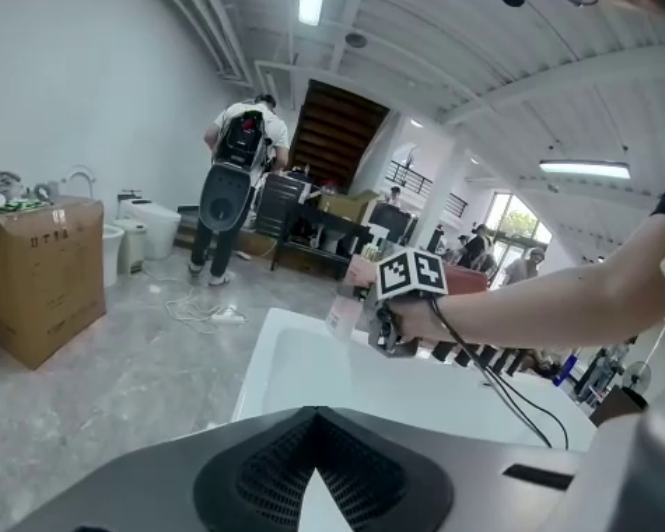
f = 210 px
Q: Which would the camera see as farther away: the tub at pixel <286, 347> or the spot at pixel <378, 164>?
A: The spot at pixel <378, 164>.
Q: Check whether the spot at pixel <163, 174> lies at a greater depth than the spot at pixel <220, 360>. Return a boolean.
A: True
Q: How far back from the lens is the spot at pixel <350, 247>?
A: ~11.2 ft.
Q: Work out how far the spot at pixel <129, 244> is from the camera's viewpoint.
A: ~4.0 ft.
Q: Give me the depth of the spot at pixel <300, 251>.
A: ~9.8 ft.
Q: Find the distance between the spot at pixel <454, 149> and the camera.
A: ~9.6 ft.
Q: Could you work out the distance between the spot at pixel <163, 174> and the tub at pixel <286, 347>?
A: ~10.0 ft.
